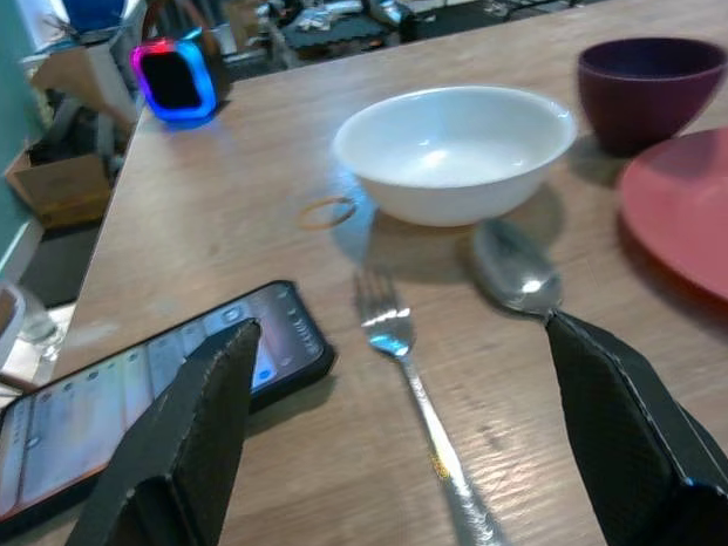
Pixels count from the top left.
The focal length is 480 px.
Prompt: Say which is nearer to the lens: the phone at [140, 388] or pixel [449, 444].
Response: Pixel [449, 444] is nearer.

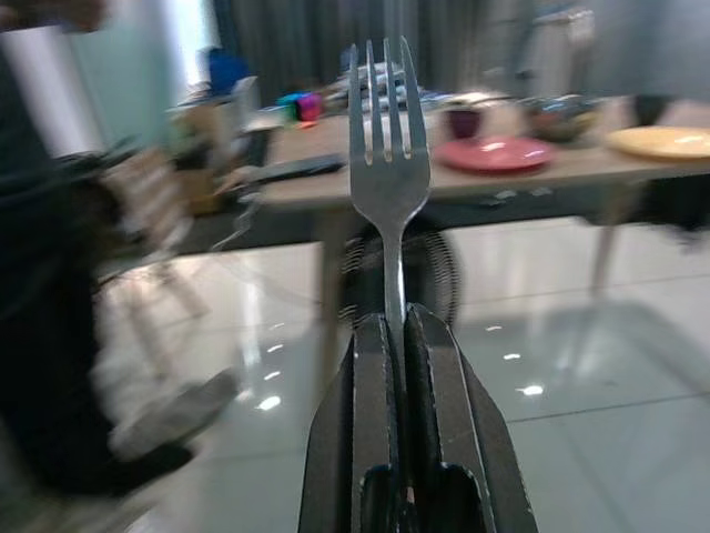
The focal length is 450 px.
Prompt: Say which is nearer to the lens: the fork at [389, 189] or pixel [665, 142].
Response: The fork at [389, 189] is nearer.

